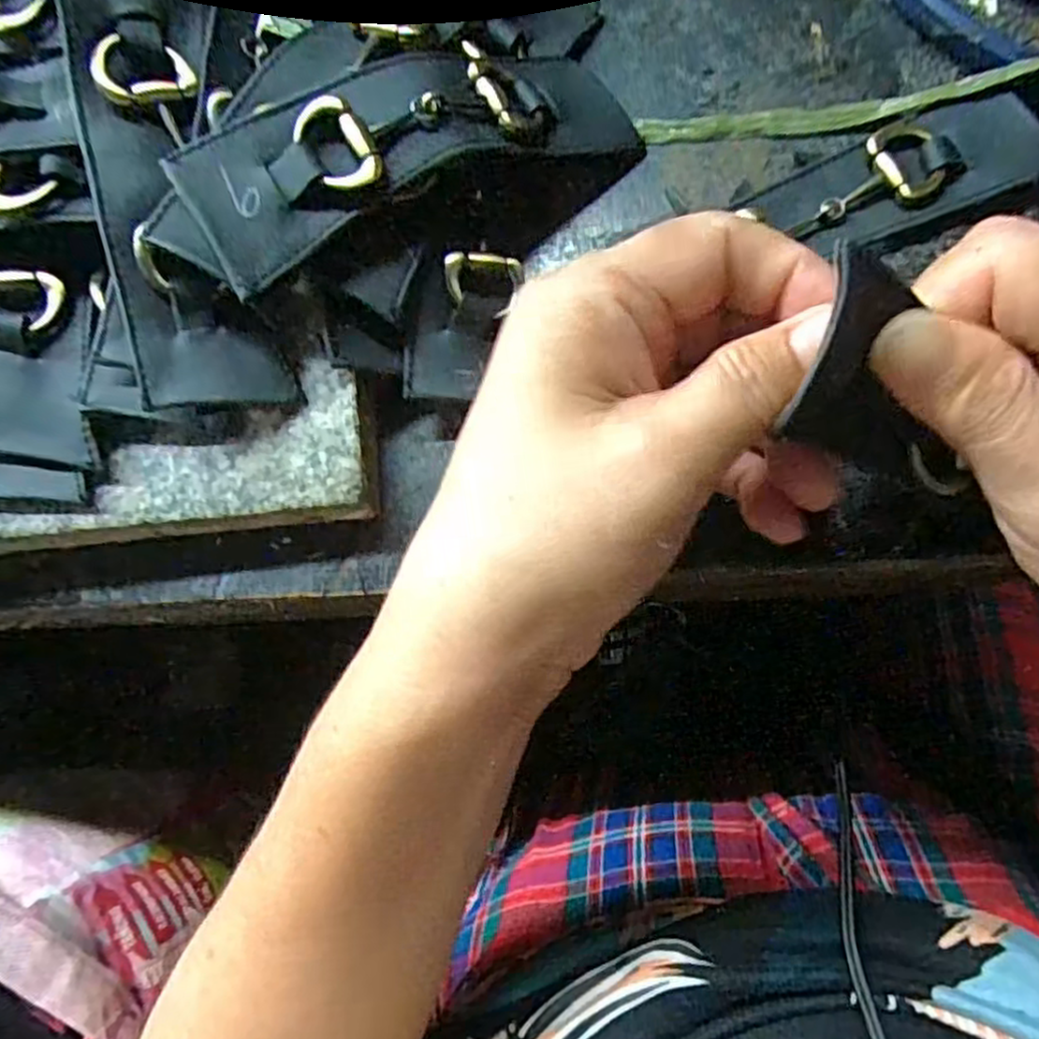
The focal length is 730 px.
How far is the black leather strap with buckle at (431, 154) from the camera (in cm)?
20.8
